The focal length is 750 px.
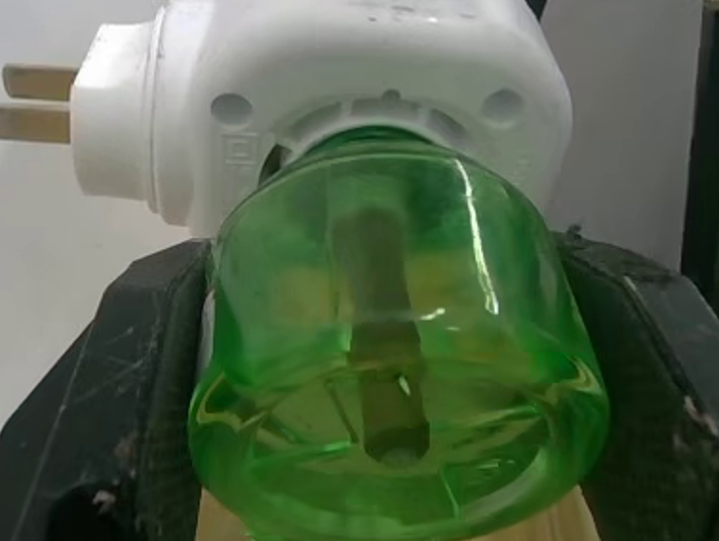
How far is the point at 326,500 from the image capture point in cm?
8.0

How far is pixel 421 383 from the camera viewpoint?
69mm

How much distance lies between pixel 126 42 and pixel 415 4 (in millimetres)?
44

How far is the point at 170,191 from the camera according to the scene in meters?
0.108

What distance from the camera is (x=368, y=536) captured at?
83 mm

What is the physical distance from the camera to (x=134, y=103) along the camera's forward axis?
10.5 centimetres

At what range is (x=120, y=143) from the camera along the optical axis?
0.106m

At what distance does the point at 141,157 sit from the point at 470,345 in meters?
0.062

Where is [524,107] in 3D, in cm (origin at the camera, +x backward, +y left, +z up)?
(-8.9, -1.9, 1.9)

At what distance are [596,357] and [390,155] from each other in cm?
3.0

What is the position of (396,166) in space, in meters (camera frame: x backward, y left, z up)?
(-0.082, -0.004, 0.011)

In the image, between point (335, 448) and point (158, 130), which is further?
point (158, 130)

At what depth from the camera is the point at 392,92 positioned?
98 mm

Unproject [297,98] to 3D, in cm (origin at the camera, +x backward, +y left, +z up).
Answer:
(-9.7, 0.8, 2.3)

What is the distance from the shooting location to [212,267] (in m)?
0.083

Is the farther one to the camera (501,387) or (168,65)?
(168,65)

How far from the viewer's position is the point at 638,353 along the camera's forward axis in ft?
0.237

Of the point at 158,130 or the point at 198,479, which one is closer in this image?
the point at 198,479

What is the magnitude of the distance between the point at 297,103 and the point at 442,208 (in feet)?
0.098
